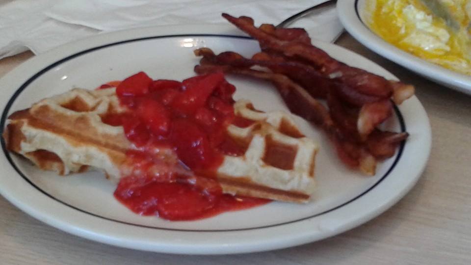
the waffle near (106, 144) z distance from camera (cm) ... 46.9
lens-to-red strawberry piece near (197, 92) distance (cm) ... 49.0
foreground pick, the crispy bacon near (320, 82) vs the spot at pixel (309, 200) ... spot at pixel (309, 200)
lens-to-spot at pixel (59, 177) distance (cm) ... 47.1
the crispy bacon near (320, 82)–the waffle near (106, 144) distance (cm) ... 14.7
the strawberry sauce z distance from camera (cm) ... 46.3
